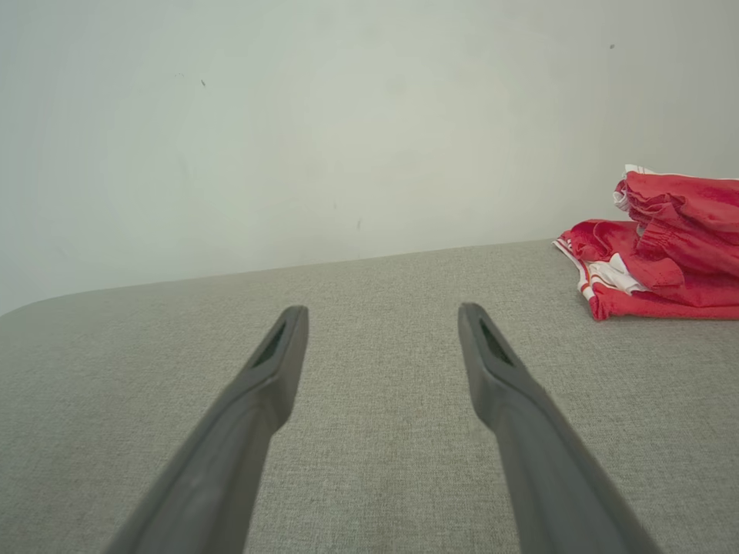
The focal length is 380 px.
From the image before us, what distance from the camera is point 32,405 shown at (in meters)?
0.31

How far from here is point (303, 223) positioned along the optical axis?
2.144ft

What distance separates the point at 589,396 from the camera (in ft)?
0.71

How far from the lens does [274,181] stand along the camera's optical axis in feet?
2.07

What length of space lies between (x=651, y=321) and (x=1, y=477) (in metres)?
0.47

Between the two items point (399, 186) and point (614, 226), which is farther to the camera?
point (399, 186)

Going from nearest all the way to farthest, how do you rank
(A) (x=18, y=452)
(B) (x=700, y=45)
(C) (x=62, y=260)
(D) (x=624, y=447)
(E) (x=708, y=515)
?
1. (E) (x=708, y=515)
2. (D) (x=624, y=447)
3. (A) (x=18, y=452)
4. (B) (x=700, y=45)
5. (C) (x=62, y=260)

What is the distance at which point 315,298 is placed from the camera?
38.8 cm

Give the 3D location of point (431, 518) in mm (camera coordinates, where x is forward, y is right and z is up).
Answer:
(173, 30, -119)

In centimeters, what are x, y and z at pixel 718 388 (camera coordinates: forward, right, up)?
(20.2, 21.0, -6.7)

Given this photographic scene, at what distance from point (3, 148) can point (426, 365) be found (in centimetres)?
84.4

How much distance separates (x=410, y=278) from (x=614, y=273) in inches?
7.44

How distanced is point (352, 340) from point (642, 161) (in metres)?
0.52

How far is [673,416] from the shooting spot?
193mm

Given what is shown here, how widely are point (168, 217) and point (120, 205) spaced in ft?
0.29

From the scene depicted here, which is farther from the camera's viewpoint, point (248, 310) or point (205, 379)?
point (248, 310)

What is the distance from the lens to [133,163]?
655 millimetres

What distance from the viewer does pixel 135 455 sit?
0.24 metres

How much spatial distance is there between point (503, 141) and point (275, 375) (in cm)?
56.0

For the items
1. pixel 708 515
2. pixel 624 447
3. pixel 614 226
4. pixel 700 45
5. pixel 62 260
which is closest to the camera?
pixel 708 515

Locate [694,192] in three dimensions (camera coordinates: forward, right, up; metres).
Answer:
(0.324, 0.297, 0.078)

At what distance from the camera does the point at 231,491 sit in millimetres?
62
